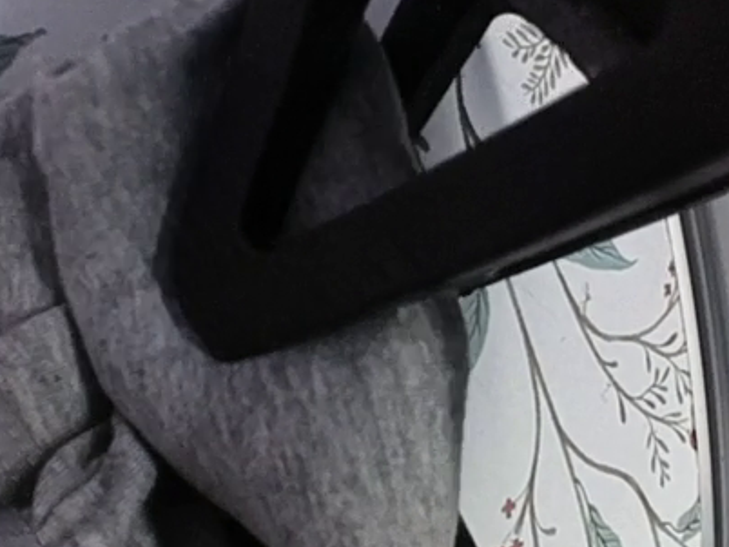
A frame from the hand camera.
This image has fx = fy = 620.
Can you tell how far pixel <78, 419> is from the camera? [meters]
0.076 meters
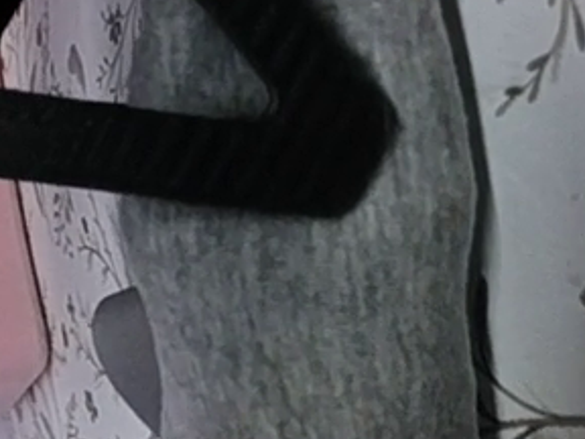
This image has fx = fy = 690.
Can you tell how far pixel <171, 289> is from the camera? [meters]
0.089 meters
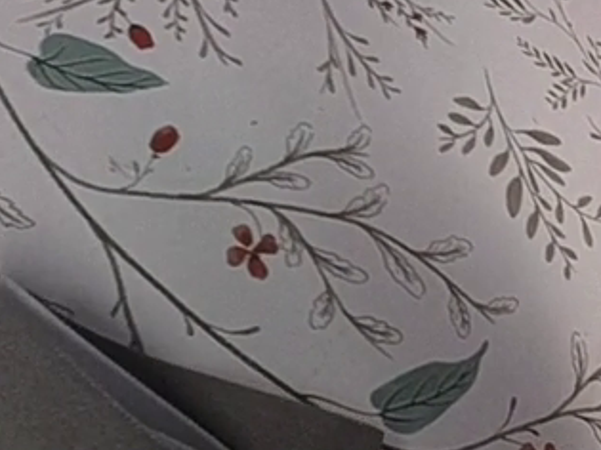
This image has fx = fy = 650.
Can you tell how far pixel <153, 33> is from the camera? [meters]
0.158 meters
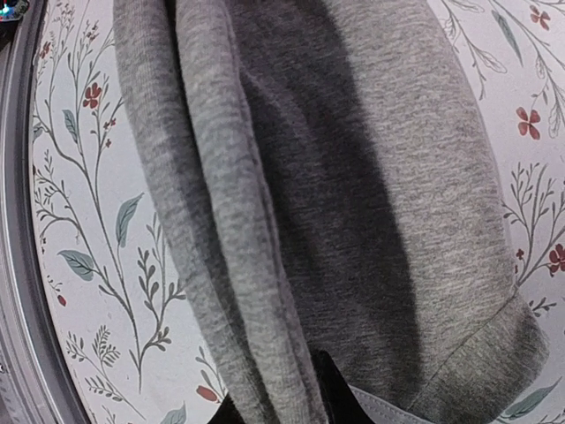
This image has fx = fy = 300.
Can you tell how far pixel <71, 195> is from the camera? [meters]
0.139 meters
